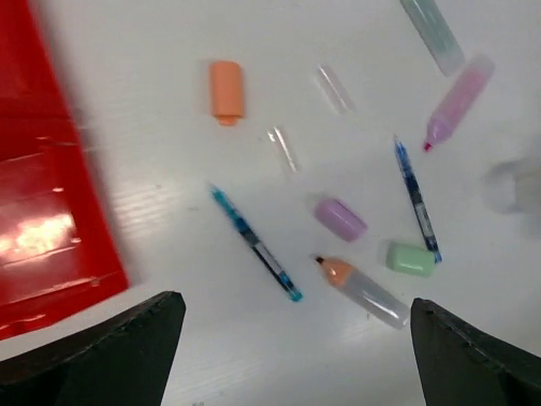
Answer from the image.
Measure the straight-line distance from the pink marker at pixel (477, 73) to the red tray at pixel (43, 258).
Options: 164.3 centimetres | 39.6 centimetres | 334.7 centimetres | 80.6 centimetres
39.6 centimetres

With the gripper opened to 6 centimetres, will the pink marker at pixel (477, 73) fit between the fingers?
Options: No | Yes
Yes

